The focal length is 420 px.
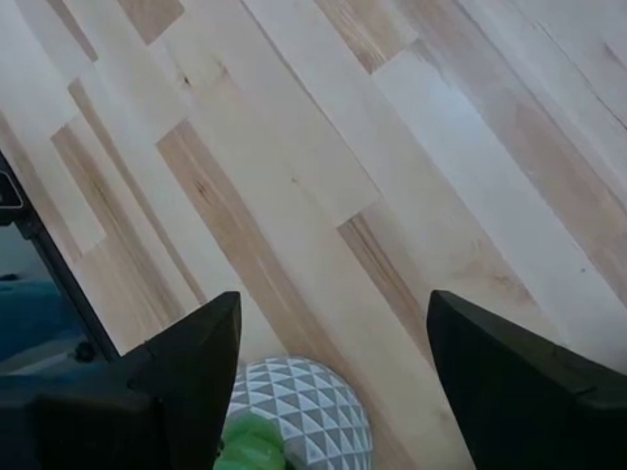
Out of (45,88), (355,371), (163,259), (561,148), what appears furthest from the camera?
(45,88)

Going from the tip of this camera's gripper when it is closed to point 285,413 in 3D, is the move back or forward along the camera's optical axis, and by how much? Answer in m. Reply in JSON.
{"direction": "forward", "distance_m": 0.130}

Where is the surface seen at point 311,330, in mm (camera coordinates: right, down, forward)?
(-2, 77, 339)

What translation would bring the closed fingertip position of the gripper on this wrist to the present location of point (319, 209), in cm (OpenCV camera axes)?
(-0.2, -3.9, 22.5)

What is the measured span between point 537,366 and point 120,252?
37.5 centimetres

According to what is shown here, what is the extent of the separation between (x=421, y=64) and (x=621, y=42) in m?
0.127

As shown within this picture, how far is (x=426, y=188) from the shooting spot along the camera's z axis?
31.5 cm

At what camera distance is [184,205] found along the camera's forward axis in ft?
1.186

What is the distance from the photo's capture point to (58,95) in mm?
388

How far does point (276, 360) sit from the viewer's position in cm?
31.6

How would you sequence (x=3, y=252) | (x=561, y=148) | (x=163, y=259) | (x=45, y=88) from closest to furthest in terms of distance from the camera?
(x=561, y=148) → (x=163, y=259) → (x=45, y=88) → (x=3, y=252)

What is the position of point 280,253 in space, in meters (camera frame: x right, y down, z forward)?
(-0.027, 0.015, 0.343)

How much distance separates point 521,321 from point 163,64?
352 millimetres

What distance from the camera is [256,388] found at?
262 mm

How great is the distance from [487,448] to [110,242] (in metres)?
0.373

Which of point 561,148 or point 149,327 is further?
point 149,327

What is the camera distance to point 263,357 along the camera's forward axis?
1.144 feet

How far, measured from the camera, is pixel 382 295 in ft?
1.066

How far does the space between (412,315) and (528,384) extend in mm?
258

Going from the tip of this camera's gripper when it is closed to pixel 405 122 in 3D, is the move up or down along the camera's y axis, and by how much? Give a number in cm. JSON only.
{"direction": "up", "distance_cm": 10.3}

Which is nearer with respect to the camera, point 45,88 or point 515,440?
point 515,440

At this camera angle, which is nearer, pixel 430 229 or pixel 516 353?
pixel 516 353

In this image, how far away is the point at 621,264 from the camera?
0.944 feet

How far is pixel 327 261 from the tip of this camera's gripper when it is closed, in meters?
0.225

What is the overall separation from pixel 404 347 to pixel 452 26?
23.8 centimetres

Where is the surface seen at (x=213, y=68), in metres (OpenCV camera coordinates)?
(-0.084, -0.140, 0.352)

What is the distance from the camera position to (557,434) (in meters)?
0.062
